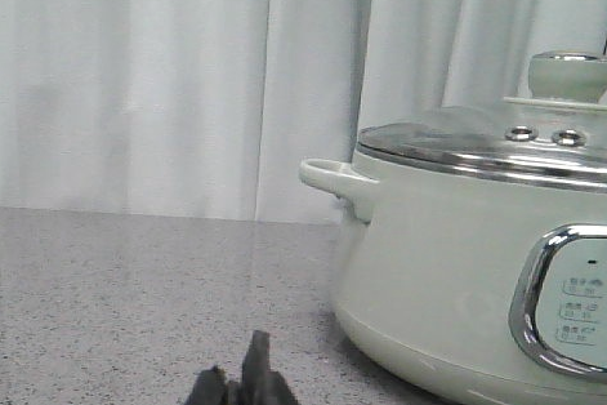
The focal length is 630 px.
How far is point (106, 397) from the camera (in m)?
0.343
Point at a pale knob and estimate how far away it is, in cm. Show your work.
Pixel: (568, 75)
Edges: (569, 100), (573, 52)
Apparent size = sqrt((573 - 569)**2 + (100 - 52)**2) = 48 px
True size ~ 2.7 cm
Distance = focal length * true size / apparent size = 630 * 2.7 / 48 = 35.4 cm
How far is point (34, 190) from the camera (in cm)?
76.2
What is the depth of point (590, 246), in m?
0.283
